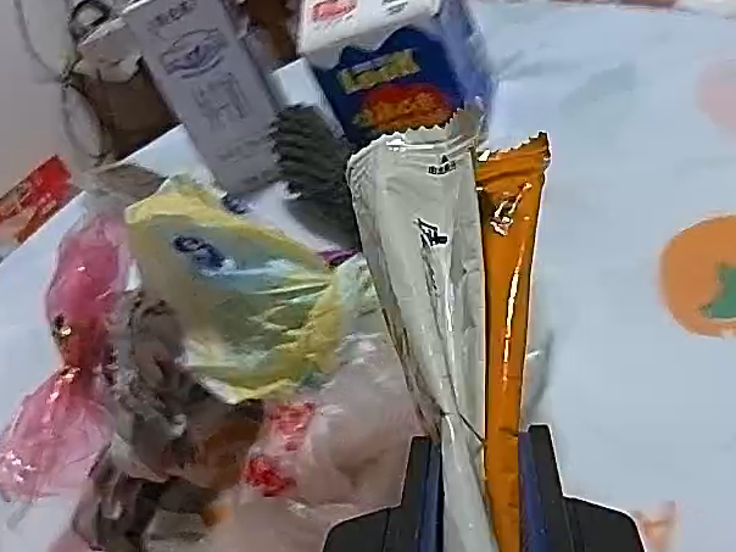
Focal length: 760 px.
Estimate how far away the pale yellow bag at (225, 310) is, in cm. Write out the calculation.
Actual size ≈ 5.5 cm
Edges: (192, 378), (268, 226)
Apparent size = sqrt((268 - 192)^2 + (378 - 226)^2) = 170 px
Depth = focal length * actual size / apparent size = 760 * 5.5 / 170 = 24.6 cm
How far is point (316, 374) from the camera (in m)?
0.214
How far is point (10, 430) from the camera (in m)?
0.249
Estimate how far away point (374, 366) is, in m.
0.189
